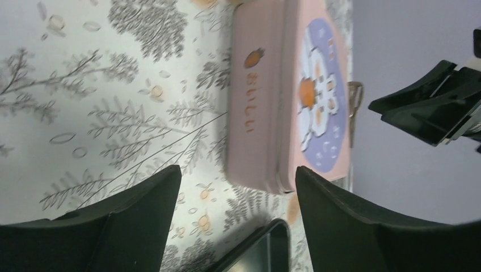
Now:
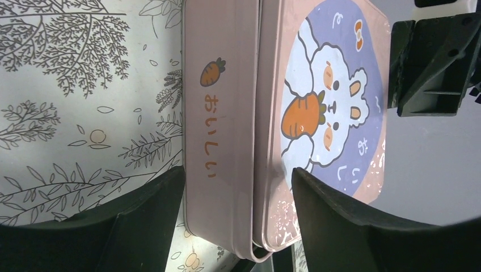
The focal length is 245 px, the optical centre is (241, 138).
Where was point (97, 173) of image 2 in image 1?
[152, 117]
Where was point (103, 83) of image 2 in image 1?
[166, 56]
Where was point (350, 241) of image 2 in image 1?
on the gripper
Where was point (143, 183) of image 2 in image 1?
[179, 138]
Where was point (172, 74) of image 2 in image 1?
[209, 63]
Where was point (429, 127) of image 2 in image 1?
[422, 164]
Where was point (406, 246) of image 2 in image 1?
on the gripper
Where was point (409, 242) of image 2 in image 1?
on the gripper
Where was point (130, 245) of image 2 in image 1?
on the gripper
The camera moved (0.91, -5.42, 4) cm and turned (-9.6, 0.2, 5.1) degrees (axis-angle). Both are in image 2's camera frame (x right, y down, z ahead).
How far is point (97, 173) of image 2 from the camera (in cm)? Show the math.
Match in image 1: (152, 117)
Lens distortion: small
With the camera's turn undone = (152, 117) rotated by (9.6, -0.2, -5.1) degrees = (145, 83)
Parallax in y = 83 − 173 = -90 px
Pixels from centre = 83 − 138 = -55 px
Depth = (focal length × move down − pixels from centre × move ahead) ÷ parallax = (245 × (-5.42) − (-55) × 4) ÷ (-90) = (-1327.9 − (-220)) ÷ (-90) = -1107.9 ÷ (-90) = 12.3 cm
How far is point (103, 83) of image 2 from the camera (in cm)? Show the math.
Match in image 1: (166, 56)
Lens distortion: small
With the camera's turn undone = (166, 56) rotated by (9.6, -0.2, -5.1) degrees = (150, 15)
Parallax in y = 15 − 83 = -68 px
Pixels from centre = 15 − 138 = -123 px
Depth = (focal length × move down − pixels from centre × move ahead) ÷ parallax = (245 × (-5.42) − (-123) × 4) ÷ (-68) = (-1327.9 − (-492)) ÷ (-68) = -835.9 ÷ (-68) = 12.3 cm
